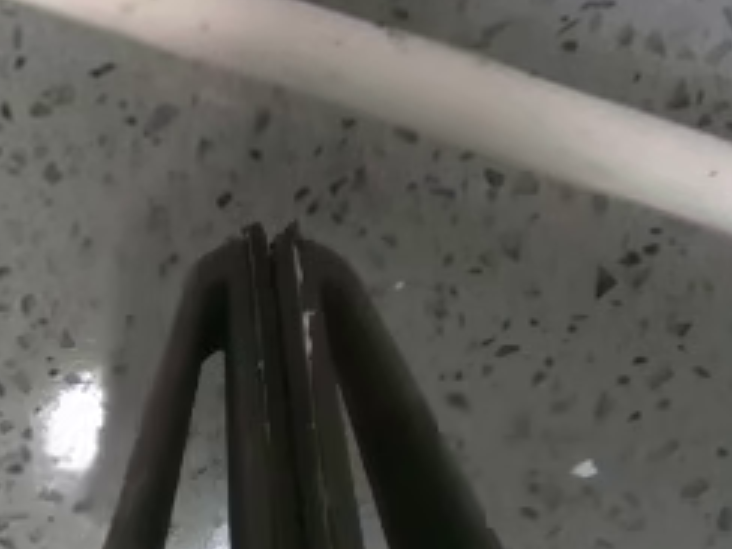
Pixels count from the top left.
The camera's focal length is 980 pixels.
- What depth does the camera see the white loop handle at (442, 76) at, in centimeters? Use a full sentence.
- Seen from the camera, the white loop handle at (442, 76) lies at a depth of 10.9 centimeters.
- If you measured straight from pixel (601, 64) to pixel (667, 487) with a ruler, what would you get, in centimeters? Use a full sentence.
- The distance separating pixel (601, 64) and pixel (667, 487) is roughly 6.4 centimeters.
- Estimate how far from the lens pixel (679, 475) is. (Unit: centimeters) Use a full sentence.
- Pixel (679, 475) is at a depth of 15.5 centimeters.
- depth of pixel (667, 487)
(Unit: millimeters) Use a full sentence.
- The depth of pixel (667, 487) is 156 millimeters.
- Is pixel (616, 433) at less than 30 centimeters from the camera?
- yes
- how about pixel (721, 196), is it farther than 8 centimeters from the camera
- yes
